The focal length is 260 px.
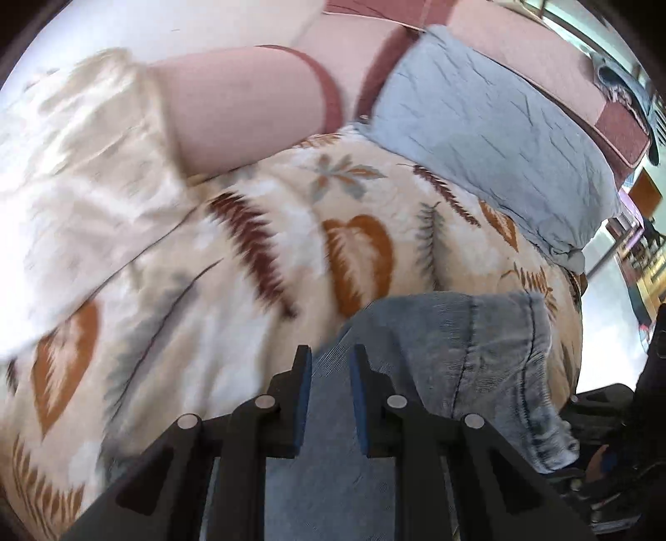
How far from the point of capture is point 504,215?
1.465 feet

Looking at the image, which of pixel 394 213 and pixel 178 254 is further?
pixel 394 213

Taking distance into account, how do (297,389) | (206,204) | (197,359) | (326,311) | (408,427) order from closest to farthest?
1. (408,427)
2. (297,389)
3. (197,359)
4. (326,311)
5. (206,204)

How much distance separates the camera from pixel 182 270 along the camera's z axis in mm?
238

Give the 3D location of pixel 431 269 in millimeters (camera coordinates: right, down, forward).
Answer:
(130, -21, 305)

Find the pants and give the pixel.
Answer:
(450, 354)

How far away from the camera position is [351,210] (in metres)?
0.341

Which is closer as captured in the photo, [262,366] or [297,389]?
[297,389]

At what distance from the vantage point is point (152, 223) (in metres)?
0.220

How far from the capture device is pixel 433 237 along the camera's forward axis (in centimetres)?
33.9

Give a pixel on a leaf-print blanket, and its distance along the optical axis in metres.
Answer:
(258, 266), 0.258 metres

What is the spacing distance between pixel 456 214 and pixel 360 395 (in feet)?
1.348

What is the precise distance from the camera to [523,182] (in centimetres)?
39.2

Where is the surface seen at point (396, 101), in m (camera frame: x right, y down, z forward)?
(0.152, -0.409, 0.445)

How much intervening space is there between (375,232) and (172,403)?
0.295 m

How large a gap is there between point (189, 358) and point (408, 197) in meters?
0.383

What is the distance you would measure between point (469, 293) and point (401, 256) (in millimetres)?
103

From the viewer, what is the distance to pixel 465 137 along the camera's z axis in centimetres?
42.2

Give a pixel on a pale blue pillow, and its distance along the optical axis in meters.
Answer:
(491, 137), 0.395 meters

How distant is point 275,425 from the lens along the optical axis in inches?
2.82
